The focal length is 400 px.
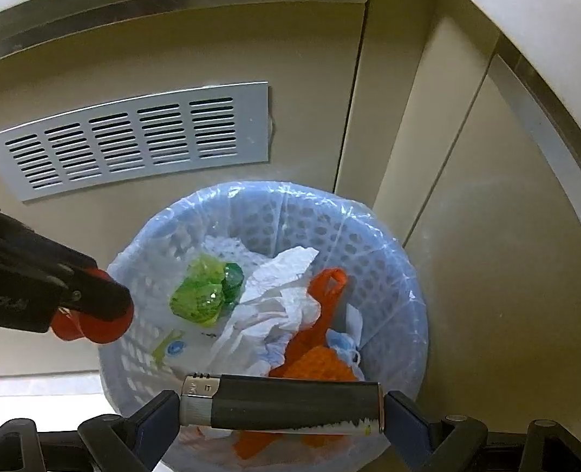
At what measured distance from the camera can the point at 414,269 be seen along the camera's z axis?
310 millimetres

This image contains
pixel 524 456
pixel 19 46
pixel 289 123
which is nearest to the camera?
pixel 524 456

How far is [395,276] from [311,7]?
0.21 meters

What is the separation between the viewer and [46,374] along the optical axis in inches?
27.50

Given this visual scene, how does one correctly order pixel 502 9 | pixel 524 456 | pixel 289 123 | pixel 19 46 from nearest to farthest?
pixel 524 456 → pixel 502 9 → pixel 19 46 → pixel 289 123

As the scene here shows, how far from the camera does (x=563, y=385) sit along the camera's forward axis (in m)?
0.14

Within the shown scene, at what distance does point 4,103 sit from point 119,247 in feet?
0.66

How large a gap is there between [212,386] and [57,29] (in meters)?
0.22

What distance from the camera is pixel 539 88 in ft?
0.47

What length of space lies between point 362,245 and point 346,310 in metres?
0.06

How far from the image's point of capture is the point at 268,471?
0.23 metres

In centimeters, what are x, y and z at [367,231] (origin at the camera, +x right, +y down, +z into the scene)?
(6.2, -0.4, 32.5)

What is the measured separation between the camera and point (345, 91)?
27.9 cm

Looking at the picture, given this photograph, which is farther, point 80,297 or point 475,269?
point 475,269

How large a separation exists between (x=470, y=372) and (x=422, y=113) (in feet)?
0.58

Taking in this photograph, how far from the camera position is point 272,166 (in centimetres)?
33.7

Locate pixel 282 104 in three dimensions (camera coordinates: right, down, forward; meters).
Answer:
(-0.005, -0.096, 0.284)

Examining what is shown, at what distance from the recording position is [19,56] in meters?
0.20

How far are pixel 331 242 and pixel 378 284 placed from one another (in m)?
0.06

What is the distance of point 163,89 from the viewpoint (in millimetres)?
256

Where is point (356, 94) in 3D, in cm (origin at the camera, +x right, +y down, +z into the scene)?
(4.8, -10.4, 28.3)

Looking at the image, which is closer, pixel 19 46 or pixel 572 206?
pixel 572 206

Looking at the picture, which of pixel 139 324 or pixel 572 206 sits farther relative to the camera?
pixel 139 324
